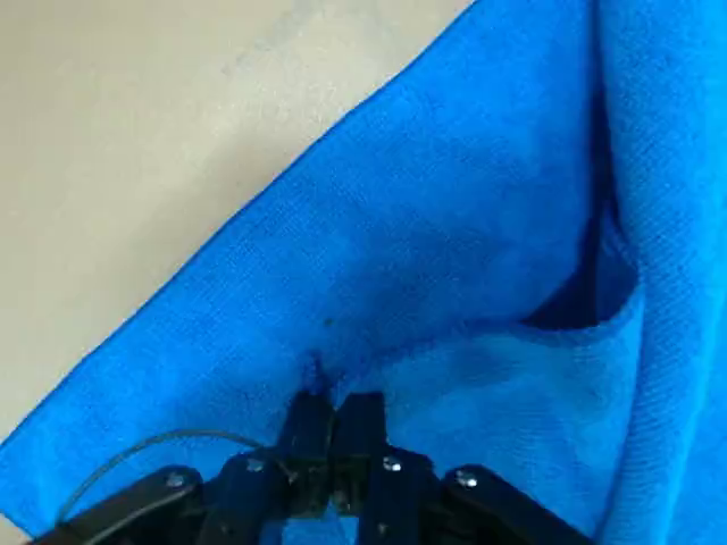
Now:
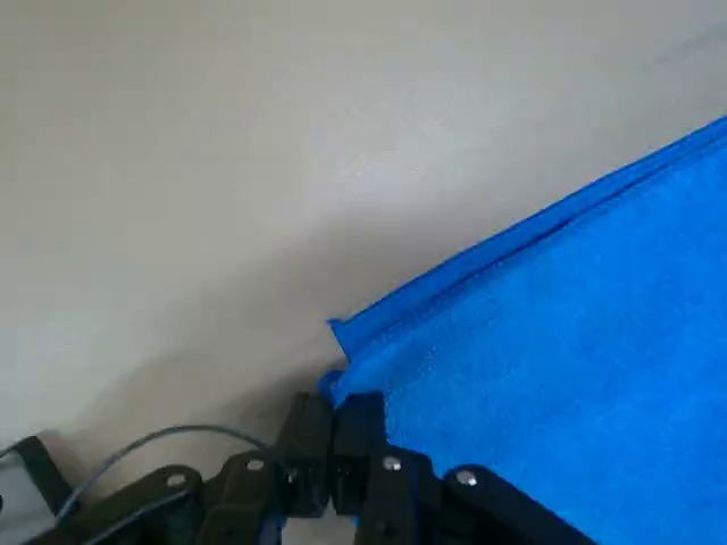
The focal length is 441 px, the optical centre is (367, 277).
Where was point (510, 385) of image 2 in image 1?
hidden
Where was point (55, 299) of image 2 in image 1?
out of view
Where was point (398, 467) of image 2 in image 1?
on the gripper
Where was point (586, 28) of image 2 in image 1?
[133, 36]
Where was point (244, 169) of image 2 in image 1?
out of view
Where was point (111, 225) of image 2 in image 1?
out of view
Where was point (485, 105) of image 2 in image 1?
[41, 166]
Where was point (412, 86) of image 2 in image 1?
out of view
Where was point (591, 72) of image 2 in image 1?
[160, 92]
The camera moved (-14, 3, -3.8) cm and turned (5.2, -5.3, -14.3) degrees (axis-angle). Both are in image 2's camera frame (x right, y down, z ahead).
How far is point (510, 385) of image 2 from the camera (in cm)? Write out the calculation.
Match in image 1: hidden, so can't triangulate
Estimated depth ≈ 20.4 cm
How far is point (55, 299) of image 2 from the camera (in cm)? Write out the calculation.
Match in image 1: out of view, so can't triangulate
Estimated depth ≈ 22.6 cm
